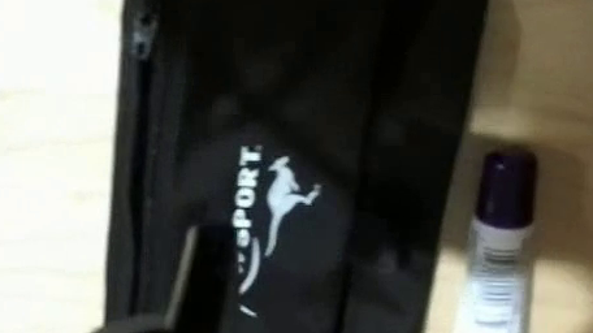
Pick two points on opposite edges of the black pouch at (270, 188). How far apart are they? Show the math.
Physical size ≈ 10.1 cm
Edge pixels: (115, 165), (444, 215)
Size in pixels = √((444 − 115)² + (215 − 165)²) = 333 px
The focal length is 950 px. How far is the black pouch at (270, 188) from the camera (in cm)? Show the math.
Depth = focal length × physical size ÷ size in pixels = 950 × 10.1 ÷ 333 = 28.8 cm
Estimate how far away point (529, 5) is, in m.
0.277
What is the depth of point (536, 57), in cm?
28.3
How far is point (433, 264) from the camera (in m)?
0.302
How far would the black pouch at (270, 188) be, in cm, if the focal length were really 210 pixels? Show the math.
Depth = focal length × physical size ÷ size in pixels = 210 × 10.1 ÷ 333 = 6.4 cm
